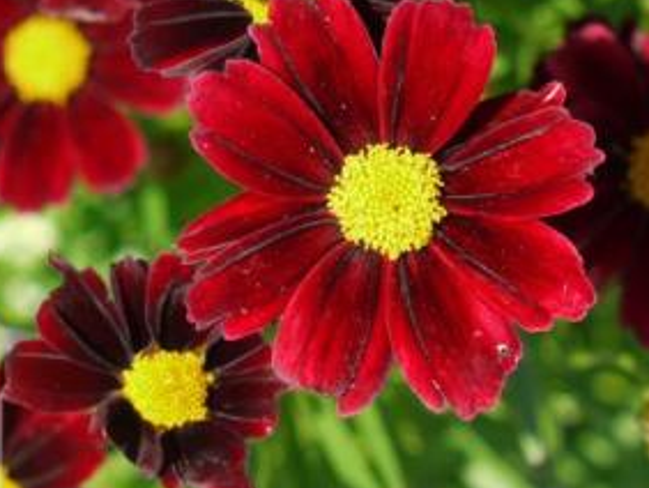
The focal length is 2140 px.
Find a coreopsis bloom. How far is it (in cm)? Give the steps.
Pixel: (385, 201)
Opposite edges: (256, 31), (514, 367)
Span in the image = sqrt((514 - 256)**2 + (367 - 31)**2) = 424 px
Actual span ~ 4.5 cm
Distance from the camera = focal length * actual span / span in the image = 2140 * 4.5 / 424 = 22.7 cm
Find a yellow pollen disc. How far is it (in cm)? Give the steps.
Pixel: (387, 199)
Opposite edges: (339, 173), (436, 224)
Span in the image = sqrt((436 - 339)**2 + (224 - 173)**2) = 110 px
Actual span ~ 1.2 cm
Distance from the camera = focal length * actual span / span in the image = 2140 * 1.2 / 110 = 23.3 cm
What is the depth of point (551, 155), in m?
0.223
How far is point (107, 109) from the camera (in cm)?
29.7
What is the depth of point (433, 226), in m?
0.234
